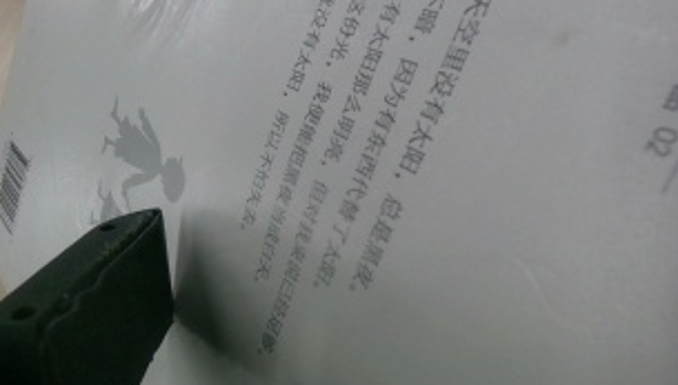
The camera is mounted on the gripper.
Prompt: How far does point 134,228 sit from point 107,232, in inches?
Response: 0.2 in or so.

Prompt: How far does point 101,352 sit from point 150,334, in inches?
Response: 0.6 in or so.

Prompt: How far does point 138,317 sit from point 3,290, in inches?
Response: 6.8 in or so.

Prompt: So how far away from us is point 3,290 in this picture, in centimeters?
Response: Around 20.8 cm.

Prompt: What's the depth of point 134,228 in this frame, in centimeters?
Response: 8.3 cm, roughly.

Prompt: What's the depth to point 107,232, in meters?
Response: Point 107,232 sits about 0.082 m away.

